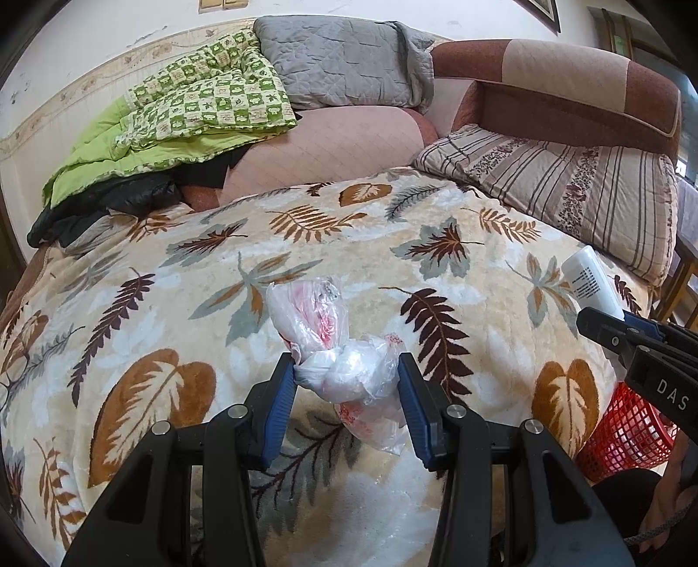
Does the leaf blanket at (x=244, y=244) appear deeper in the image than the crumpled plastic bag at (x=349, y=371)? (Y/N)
Y.
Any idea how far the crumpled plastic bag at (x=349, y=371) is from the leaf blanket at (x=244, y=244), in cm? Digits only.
32.3
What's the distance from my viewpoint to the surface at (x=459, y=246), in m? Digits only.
0.376
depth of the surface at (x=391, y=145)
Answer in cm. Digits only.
69.2
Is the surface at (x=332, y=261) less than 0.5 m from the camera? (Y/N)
Y.
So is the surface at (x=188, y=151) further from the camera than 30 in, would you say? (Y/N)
N.
